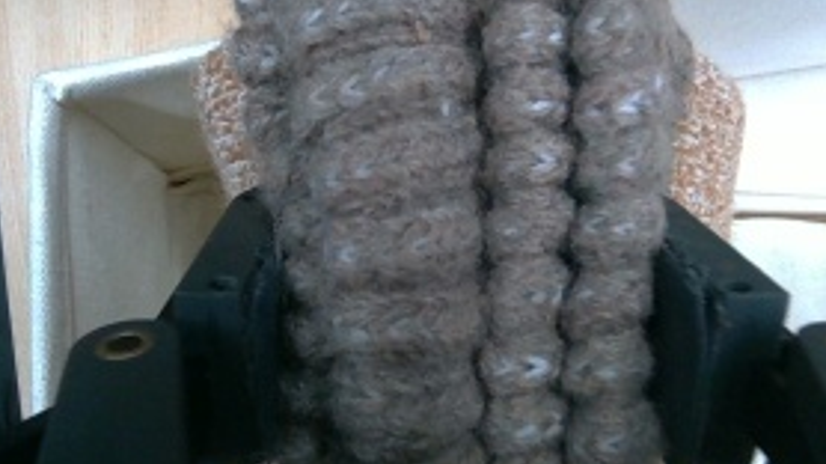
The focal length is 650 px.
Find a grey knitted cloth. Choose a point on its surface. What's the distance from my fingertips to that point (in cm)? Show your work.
Where the fingertips would meet: at (442, 224), depth ≈ 11.2 cm
Grey knitted cloth: at (464, 87), depth ≈ 8.3 cm
Ahead = object depth - fingertip depth = 8.3 - 11.2 = -2.9 cm
Right of the fingertips ≈ 0.1 cm
Down from the fingertips ≈ -1.9 cm
Straight-line distance = √(ahead² + right² + down²) = √((-2.9)² + 0.1² + (-1.9)²) = 3.5 cm
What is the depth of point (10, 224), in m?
0.219
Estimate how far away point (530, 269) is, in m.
0.081
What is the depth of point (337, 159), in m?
0.078
